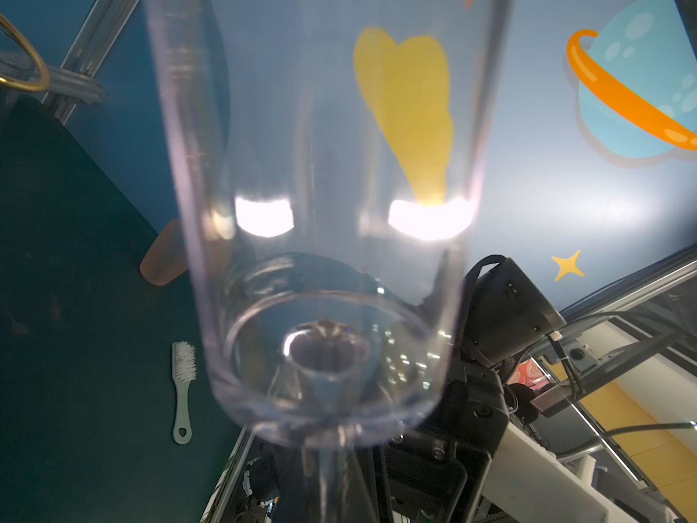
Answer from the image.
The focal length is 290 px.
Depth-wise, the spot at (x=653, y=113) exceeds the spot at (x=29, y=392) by 28 cm.
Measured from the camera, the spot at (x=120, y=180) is 61 cm away.
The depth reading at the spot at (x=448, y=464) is 15 cm.
